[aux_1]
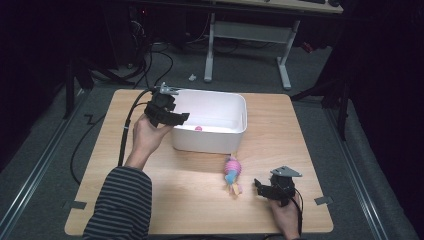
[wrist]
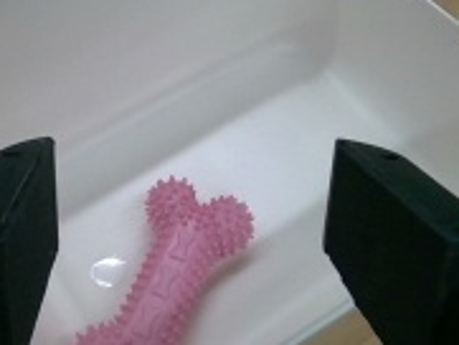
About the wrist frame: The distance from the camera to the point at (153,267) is 0.268 metres.
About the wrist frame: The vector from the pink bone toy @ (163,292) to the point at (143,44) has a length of 0.136 metres.
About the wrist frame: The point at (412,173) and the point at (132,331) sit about 0.189 metres from each other.
